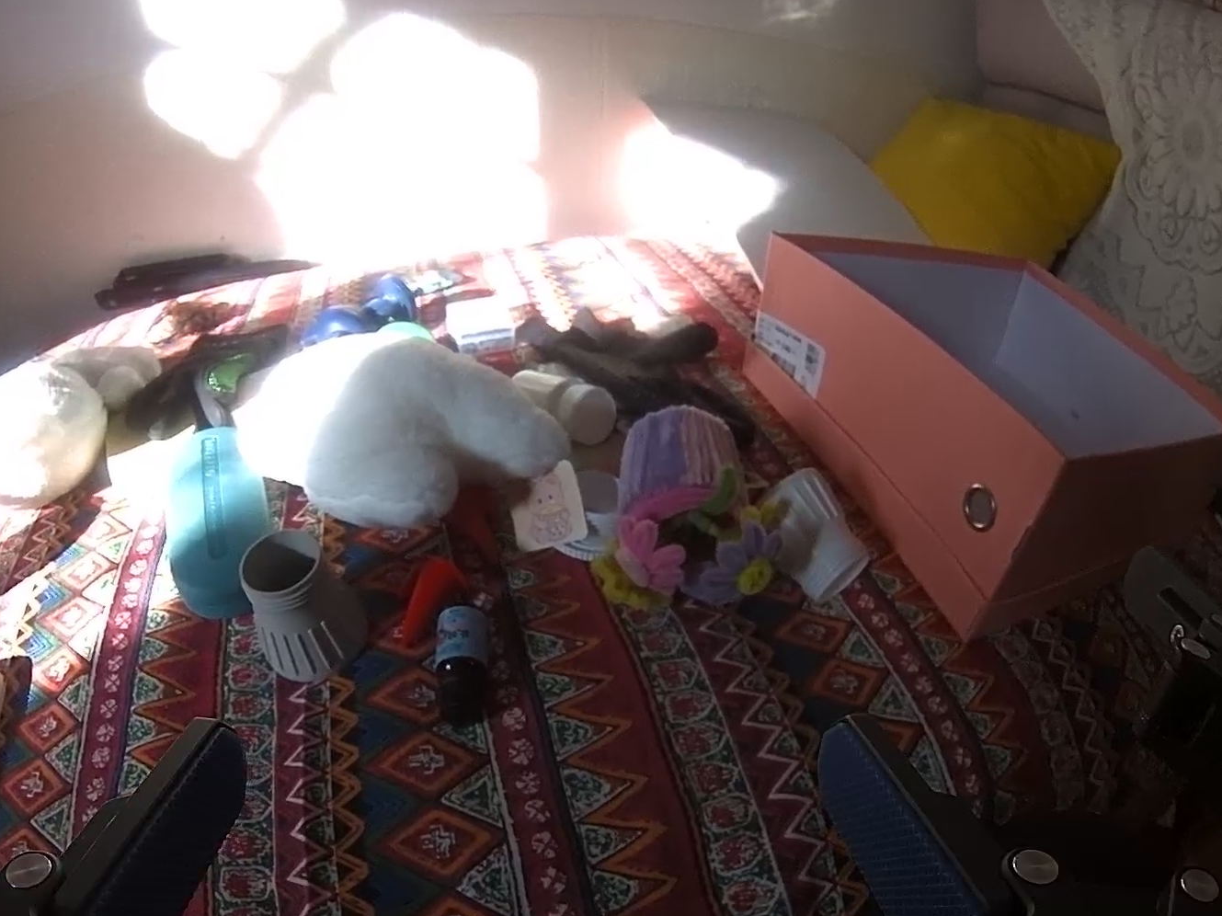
Prompt: Looking at a see-through print of this image from behind, is the blue bottle at pixel <213, 513> to the left or right of the white plush toy?
Response: right

Prompt: Suppose the white plush toy is pushed on its left side, camera view. Does it slide toward the white ribbed cup at pixel <817, 536>?
Response: yes

Prompt: If every pixel's x is replaced by image width minus x, does the blue bottle at pixel <213, 513> then sit to the right or left of the white ribbed cup at pixel <817, 536>?
Response: right

